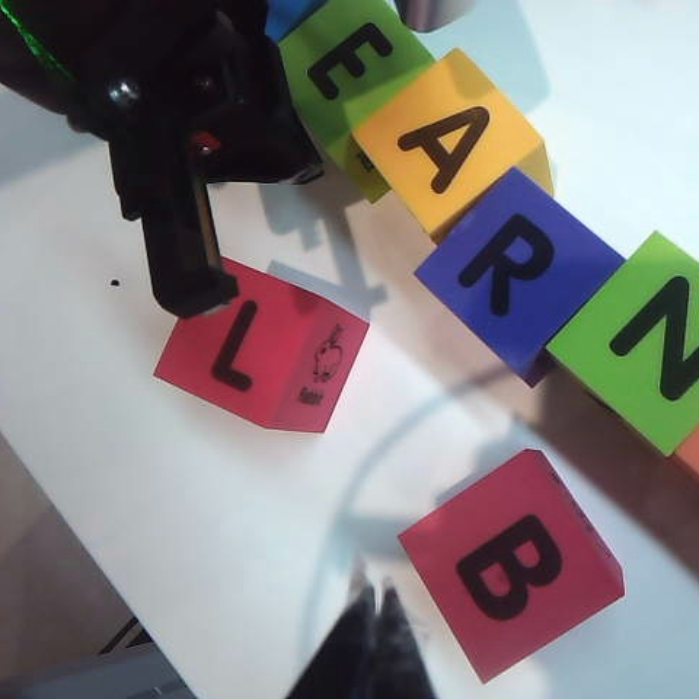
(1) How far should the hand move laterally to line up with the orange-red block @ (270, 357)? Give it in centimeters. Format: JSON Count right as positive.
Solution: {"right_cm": -5.3}
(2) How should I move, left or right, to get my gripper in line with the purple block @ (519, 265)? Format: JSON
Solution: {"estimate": "right"}
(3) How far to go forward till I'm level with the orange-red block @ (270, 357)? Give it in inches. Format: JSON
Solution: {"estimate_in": 5.3}
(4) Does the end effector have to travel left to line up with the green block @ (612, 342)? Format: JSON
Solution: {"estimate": false}
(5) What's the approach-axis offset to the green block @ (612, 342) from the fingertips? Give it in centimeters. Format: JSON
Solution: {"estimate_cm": 11.5}
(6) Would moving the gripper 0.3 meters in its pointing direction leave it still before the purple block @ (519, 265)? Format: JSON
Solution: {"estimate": false}
